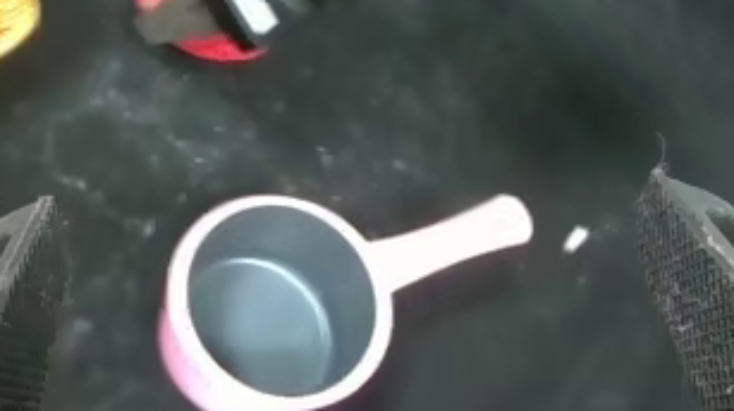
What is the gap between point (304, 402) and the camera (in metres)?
0.28

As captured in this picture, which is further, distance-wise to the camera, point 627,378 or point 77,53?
point 627,378

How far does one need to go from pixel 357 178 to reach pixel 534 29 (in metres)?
0.18

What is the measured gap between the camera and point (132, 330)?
0.32 m

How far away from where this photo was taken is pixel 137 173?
0.36 metres

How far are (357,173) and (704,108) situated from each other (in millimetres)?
260

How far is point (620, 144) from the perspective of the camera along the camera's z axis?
486 mm

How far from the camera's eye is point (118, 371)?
1.026 feet

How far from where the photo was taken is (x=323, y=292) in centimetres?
35.3

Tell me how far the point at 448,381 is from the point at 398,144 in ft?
0.42

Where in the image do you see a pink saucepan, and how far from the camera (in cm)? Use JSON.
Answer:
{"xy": [283, 309], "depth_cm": 35.3}

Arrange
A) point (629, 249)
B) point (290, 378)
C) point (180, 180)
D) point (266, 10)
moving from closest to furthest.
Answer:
point (266, 10) < point (290, 378) < point (180, 180) < point (629, 249)

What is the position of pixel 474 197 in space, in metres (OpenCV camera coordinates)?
(0.057, -0.004, 0.426)

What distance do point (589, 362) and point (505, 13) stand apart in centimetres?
22.3

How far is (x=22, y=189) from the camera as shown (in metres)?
0.33

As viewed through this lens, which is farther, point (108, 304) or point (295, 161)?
point (295, 161)

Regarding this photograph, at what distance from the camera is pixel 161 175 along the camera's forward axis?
360 millimetres

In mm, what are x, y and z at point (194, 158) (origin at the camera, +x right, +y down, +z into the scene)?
(-84, -23, 371)
